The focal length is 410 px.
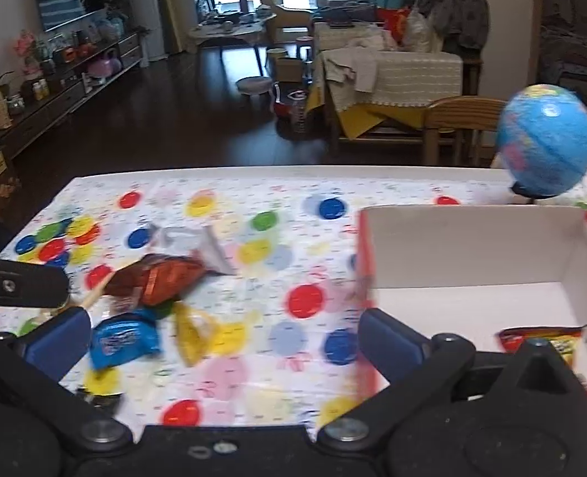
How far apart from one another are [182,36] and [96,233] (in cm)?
461.7

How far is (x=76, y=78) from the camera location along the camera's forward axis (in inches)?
116.10

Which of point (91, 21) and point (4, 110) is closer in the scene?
point (4, 110)

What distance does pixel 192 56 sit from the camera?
4.22 metres

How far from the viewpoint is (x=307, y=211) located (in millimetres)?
594

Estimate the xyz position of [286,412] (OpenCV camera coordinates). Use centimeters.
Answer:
(-0.2, 15.6, 35.0)

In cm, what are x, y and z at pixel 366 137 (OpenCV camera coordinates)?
(39.7, -53.1, 215.6)

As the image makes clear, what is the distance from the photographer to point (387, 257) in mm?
439

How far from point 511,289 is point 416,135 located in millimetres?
1835

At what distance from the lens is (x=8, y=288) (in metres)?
0.14

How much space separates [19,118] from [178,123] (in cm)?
114.2

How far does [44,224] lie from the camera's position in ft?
1.94

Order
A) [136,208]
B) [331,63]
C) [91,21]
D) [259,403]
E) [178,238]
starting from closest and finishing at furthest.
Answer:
[259,403], [178,238], [136,208], [331,63], [91,21]

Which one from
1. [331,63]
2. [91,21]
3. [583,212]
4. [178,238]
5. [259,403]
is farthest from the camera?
[91,21]

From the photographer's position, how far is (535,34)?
174.3cm

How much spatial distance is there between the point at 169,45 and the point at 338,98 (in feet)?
10.74

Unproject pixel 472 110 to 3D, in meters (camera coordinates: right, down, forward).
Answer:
(0.427, -0.285, 0.871)

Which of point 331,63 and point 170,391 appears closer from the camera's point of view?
point 170,391

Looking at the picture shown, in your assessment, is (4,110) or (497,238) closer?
(497,238)

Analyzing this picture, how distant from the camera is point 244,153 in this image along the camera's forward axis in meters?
2.34

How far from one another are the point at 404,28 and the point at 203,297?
2.13 m

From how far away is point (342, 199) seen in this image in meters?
0.61

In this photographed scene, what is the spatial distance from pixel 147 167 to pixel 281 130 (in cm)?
86.9
